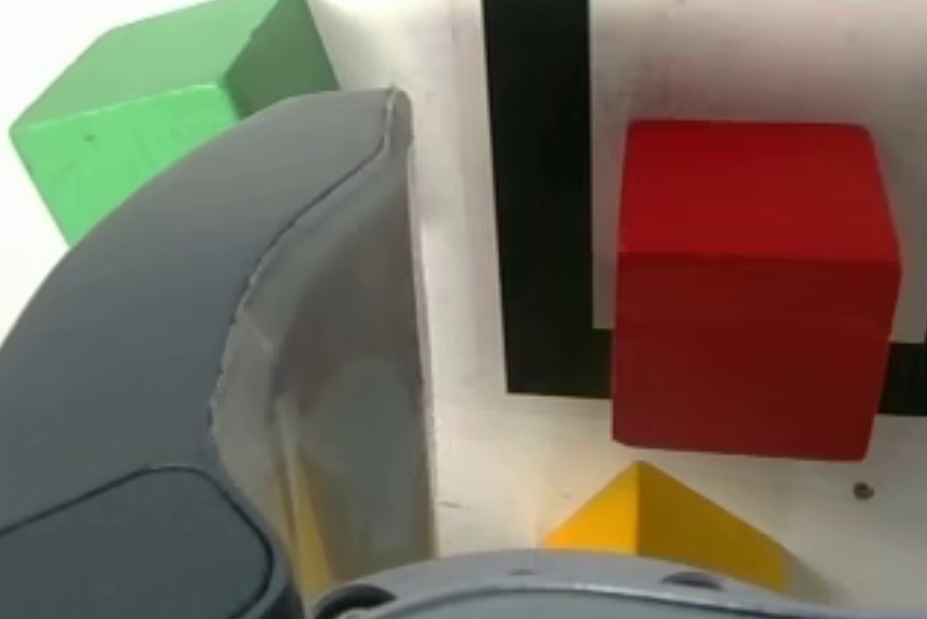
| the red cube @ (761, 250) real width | 3.9 cm |
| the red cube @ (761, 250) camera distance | 16.6 cm |
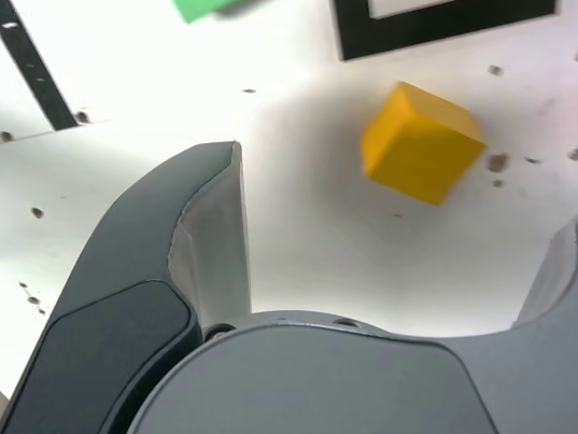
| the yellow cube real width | 5.2 cm |
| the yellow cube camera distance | 19.6 cm |
